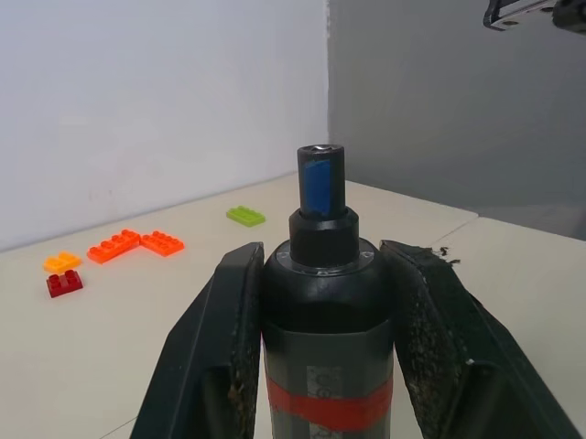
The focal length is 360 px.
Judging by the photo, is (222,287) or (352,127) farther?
(352,127)

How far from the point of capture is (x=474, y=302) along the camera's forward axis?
0.065 m

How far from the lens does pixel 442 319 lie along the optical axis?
0.063 metres

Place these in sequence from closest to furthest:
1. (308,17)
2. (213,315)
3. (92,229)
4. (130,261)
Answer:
(213,315) → (130,261) → (92,229) → (308,17)

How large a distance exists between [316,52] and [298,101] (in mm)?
111

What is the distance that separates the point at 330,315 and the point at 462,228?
0.497 meters

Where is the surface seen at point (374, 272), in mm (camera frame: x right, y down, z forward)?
(19, 12, 82)

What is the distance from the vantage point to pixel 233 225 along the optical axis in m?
0.559

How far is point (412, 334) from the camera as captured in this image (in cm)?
7.5

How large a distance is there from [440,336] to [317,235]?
3.2 cm

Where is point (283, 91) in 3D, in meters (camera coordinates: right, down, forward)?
(-0.020, -0.270, 0.749)

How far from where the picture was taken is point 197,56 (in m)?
0.610

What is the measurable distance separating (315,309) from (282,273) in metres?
0.012

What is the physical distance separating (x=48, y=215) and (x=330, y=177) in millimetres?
584

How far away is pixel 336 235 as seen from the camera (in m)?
0.080

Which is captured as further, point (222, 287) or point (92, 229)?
point (92, 229)

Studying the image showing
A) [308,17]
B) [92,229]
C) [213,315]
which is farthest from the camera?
[308,17]

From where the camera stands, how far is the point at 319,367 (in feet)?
0.265

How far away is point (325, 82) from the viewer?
0.815 metres

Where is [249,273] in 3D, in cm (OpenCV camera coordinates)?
(-0.9, 1.1, 7.8)

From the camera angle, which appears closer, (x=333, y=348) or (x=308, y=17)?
(x=333, y=348)

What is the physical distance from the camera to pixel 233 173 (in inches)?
28.50

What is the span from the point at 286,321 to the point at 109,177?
57.8 centimetres
